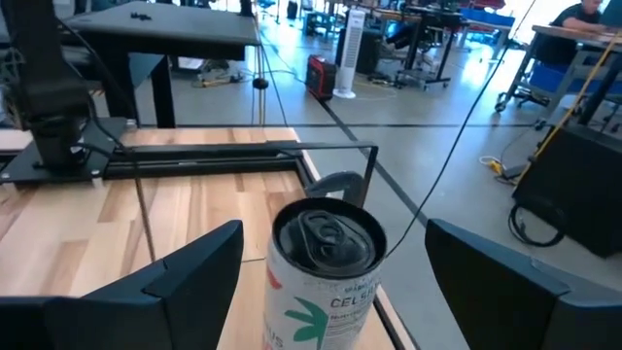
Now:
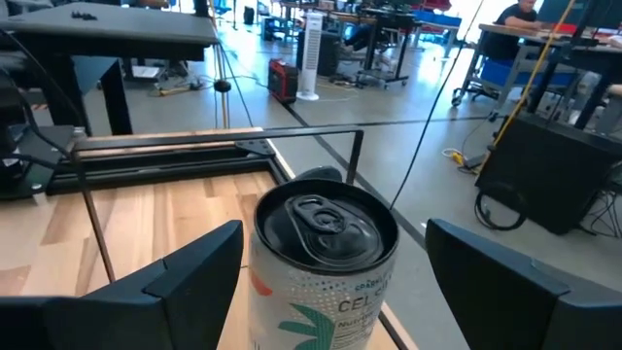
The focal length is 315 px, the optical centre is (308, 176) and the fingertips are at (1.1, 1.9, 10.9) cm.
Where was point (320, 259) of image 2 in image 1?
[319, 265]
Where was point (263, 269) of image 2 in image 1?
[276, 268]
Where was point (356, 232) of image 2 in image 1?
[351, 245]
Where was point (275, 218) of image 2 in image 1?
[289, 228]
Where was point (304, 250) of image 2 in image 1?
[308, 256]
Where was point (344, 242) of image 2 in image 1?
[341, 252]
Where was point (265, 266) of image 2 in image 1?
[278, 266]
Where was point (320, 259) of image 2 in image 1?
[319, 265]
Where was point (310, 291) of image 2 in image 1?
[310, 289]
